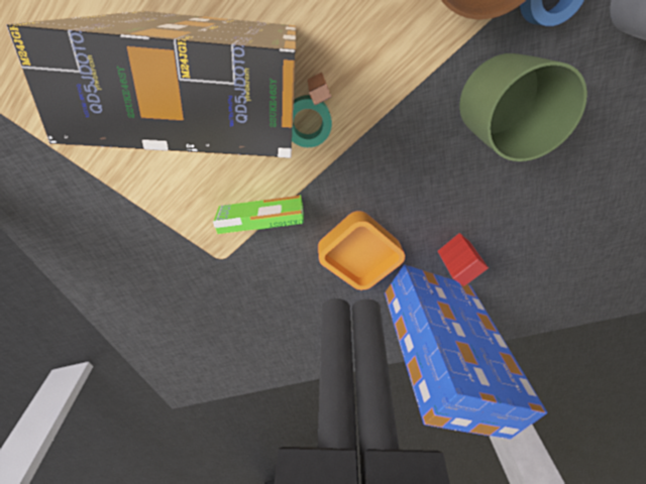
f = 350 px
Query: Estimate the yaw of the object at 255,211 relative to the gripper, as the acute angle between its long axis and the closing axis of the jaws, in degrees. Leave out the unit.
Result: 7
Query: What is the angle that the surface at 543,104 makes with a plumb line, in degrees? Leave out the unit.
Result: 3
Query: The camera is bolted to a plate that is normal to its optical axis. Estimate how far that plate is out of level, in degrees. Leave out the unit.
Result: 35
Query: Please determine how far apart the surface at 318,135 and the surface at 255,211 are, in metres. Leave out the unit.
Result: 0.11
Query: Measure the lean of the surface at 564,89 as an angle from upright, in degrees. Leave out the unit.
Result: 1
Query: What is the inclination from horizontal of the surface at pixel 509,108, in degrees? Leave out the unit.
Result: 0
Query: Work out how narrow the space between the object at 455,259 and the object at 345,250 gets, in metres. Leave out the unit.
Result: 0.06
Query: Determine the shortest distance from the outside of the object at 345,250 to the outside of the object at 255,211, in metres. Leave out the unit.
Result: 0.05
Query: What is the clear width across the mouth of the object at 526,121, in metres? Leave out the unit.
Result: 0.08
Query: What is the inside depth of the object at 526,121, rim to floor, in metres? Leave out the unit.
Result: 0.07
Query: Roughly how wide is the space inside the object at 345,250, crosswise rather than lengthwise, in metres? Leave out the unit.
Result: 0.07
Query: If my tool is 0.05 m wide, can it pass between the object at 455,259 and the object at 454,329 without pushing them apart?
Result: nope
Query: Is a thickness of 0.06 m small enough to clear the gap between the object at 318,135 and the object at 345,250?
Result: yep
